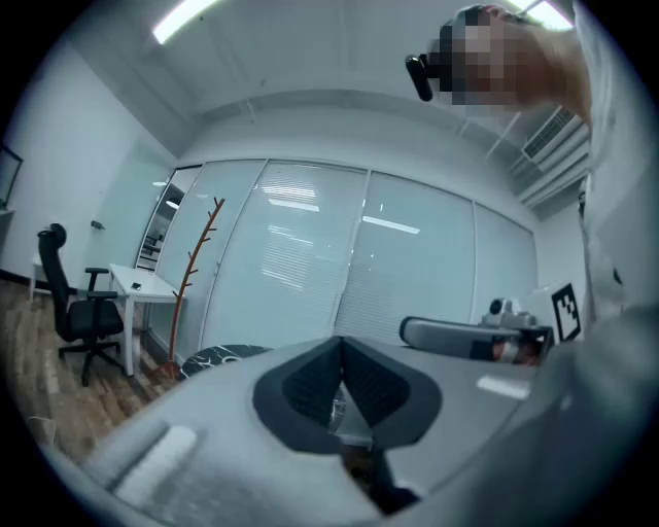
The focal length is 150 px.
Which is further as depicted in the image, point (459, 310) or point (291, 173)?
point (291, 173)

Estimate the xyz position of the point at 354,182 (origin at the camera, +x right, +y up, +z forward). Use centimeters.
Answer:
(21.1, 76.1, 136.3)

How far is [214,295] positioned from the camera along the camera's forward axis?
1.209m

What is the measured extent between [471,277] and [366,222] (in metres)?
1.056

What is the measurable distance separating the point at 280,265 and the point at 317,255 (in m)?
0.315

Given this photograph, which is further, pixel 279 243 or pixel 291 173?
pixel 291 173

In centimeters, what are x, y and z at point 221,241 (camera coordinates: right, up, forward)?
(-107.6, 21.1, 132.1)

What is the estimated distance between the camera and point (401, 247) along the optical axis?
1197mm

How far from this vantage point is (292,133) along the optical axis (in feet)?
5.148

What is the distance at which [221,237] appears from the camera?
1.331 meters

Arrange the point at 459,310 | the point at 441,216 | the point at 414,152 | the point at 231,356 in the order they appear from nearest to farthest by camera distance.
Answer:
the point at 231,356 < the point at 459,310 < the point at 441,216 < the point at 414,152

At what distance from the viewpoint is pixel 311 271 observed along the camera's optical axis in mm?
1206

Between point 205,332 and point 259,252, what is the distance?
935 millimetres

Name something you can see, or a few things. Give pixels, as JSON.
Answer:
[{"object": "coat stand", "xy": [192, 271]}]

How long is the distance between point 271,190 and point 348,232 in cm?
88.7

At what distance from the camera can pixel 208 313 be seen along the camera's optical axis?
1175 millimetres

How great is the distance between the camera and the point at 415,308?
1089 millimetres

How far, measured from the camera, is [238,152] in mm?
1595
